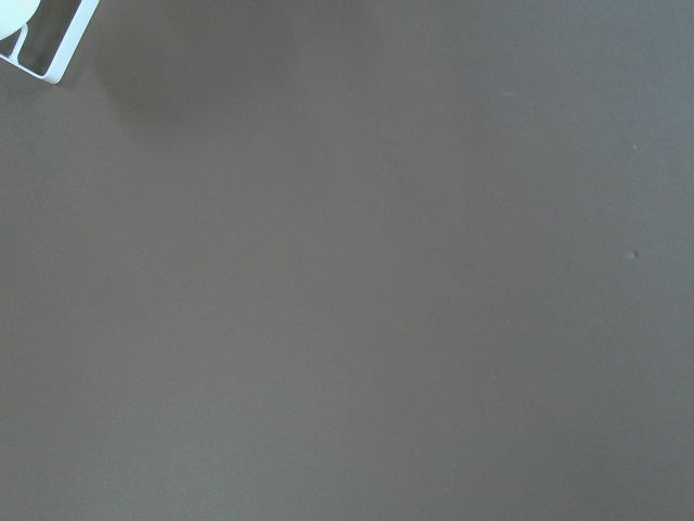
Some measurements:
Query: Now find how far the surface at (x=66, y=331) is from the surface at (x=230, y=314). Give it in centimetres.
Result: 11.2
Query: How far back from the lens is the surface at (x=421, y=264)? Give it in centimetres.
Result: 33.6
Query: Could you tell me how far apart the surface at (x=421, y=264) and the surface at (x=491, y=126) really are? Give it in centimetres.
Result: 10.0
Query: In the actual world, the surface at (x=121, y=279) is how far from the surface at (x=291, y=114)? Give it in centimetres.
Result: 15.7
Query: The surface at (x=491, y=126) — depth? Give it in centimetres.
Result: 32.8
